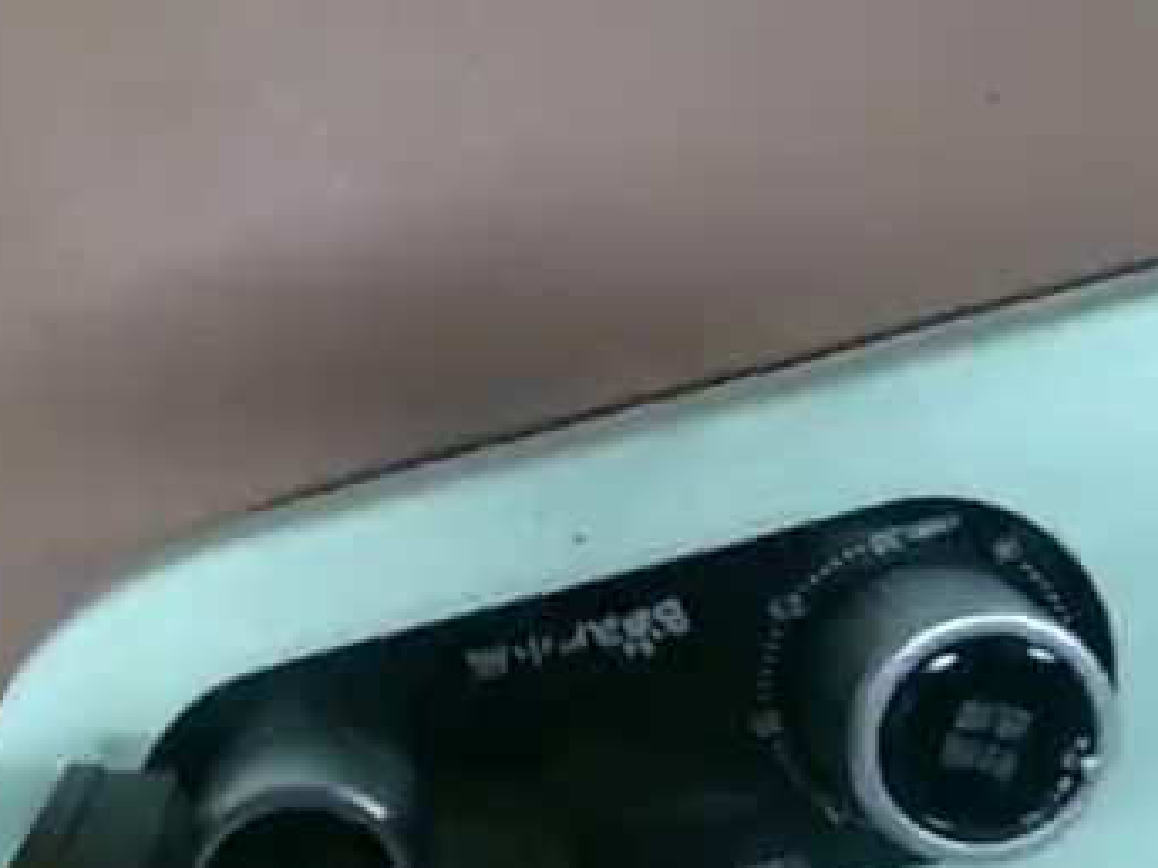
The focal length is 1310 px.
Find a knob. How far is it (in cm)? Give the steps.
Pixel: (954, 714)
Endpoints: (865, 816), (1040, 607)
Apparent size = sqrt((1040 - 865)^2 + (816 - 607)^2) = 273 px
Physical size: about 3.2 cm
Depth = focal length * physical size / apparent size = 1310 * 3.2 / 273 = 15.4 cm
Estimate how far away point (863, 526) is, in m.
0.170
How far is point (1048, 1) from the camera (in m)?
0.216
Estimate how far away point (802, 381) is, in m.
0.175
